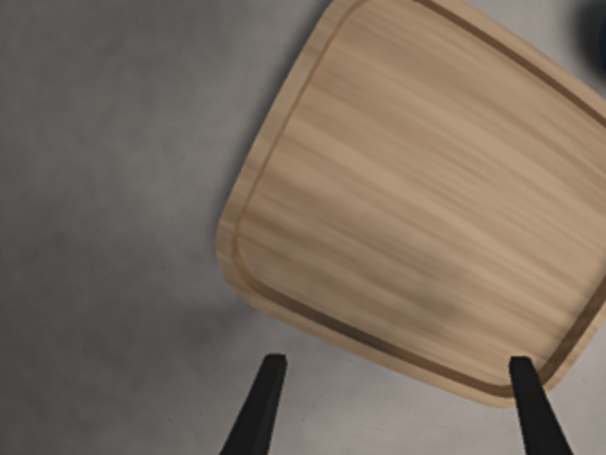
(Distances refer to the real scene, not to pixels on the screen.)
What's the spatial distance between the spot at (177,227) and the spot at (416,267)? A rough figure will do.
roughly 9 cm
What's the camera's distance to the spot at (410,387)? A rough figure will do.
roughly 16 cm
Estimate how far from the lens the tray near (439,195) is. A rough figure will do.
roughly 13 cm
What's the z-distance of the spot at (175,191) from the camera? A rough figure will do.
roughly 15 cm
Say which is nearer to the lens: the spot at (177,227) or the spot at (69,392).
the spot at (177,227)
Tell me the distance from the viewpoint to the spot at (511,155). A rough figure will do.
roughly 12 cm
How far is the spot at (362,0) from where the picture was taken? A rough figure will do.
roughly 11 cm
How far apart are the spot at (410,387) and the tray near (439,195) in real space, point to point? A rough figure will do.
roughly 8 cm
